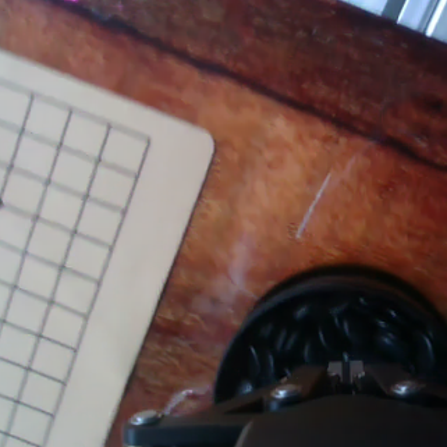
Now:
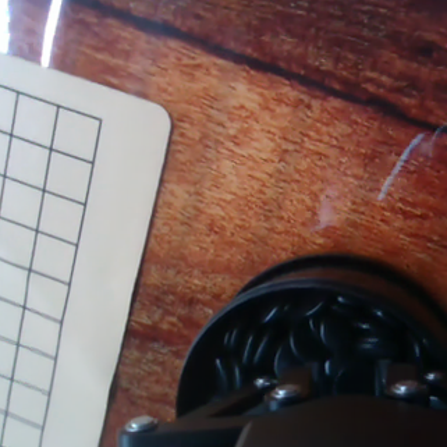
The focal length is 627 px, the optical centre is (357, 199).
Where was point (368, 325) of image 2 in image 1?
[384, 322]
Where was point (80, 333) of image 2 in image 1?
[105, 328]
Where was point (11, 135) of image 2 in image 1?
[60, 147]
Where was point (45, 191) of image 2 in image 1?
[87, 198]
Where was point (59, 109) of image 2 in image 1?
[110, 127]
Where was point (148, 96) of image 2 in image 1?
[196, 122]
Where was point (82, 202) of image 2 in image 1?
[122, 210]
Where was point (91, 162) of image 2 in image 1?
[135, 175]
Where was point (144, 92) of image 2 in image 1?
[192, 119]
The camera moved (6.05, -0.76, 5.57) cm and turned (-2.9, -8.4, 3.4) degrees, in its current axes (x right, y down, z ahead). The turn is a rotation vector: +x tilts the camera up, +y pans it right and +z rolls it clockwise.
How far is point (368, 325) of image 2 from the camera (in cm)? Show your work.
Match in image 1: (384, 322)
Lens distortion: small
Corrected for the turn = (384, 322) rotated by (2.9, 8.4, -3.4) degrees = (483, 287)
Disparity in x = 483 − 368 = 115 px
Pixels from centre = 483 − 357 = 126 px
Depth = (focal length × move right − pixels from centre × move ahead) ÷ disparity = (627 × 6.05 − 126 × 5.57) ÷ 115 = (3793.35 − 701.82) ÷ 115 = 3091.53 ÷ 115 = 26.9 cm
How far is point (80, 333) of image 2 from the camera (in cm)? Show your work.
Match in image 1: (105, 328)
Lens distortion: small
Corrected for the turn = (105, 328) rotated by (2.9, 8.4, -3.4) degrees = (215, 301)
Disparity in x = 215 − 80 = 135 px
Pixels from centre = 215 − 357 = -142 px
Depth = (focal length × move right − pixels from centre × move ahead) ÷ disparity = (627 × 6.05 − (-142) × 5.57) ÷ 135 = (3793.35 − (-790.94)) ÷ 135 = 4584.29 ÷ 135 = 34.0 cm
